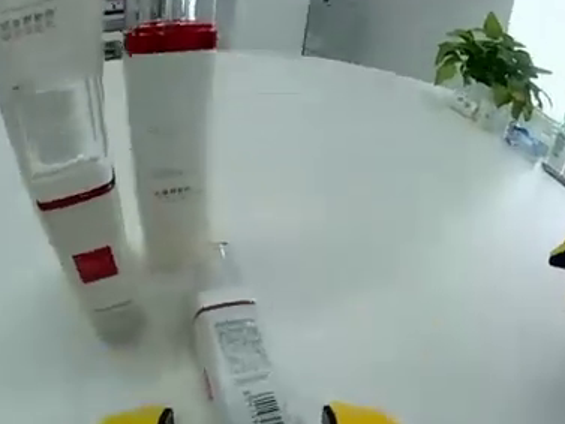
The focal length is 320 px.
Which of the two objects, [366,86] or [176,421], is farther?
[366,86]

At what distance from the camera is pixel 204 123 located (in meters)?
0.135

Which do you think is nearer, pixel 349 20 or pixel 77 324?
pixel 77 324

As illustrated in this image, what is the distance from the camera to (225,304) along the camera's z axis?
0.126 m

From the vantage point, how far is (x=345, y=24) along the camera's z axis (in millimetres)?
2680

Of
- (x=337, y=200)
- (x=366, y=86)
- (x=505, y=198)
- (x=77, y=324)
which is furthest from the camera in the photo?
(x=366, y=86)

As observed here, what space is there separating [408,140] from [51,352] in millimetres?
489

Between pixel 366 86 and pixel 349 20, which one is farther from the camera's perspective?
pixel 349 20

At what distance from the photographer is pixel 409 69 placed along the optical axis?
232.5cm

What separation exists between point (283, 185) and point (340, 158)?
9.9cm

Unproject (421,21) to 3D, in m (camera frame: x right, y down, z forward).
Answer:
(1.180, -1.603, 2.084)

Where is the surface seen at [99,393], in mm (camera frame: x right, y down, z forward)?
(-79, 77, 104)

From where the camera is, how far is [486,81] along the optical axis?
2.521ft

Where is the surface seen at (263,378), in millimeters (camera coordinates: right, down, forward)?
(-6, 58, 101)

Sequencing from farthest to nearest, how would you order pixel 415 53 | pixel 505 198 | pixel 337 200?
1. pixel 415 53
2. pixel 505 198
3. pixel 337 200

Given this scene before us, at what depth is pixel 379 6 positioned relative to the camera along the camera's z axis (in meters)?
2.329

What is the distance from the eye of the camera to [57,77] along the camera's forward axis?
0.307 ft

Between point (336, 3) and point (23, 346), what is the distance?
135.77 inches

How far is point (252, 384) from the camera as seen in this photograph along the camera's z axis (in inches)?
3.87

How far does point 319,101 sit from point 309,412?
0.502 meters

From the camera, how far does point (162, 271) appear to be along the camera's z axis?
16.9 cm

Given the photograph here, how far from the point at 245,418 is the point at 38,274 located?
15.2 centimetres

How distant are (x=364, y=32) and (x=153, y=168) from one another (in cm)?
306.9
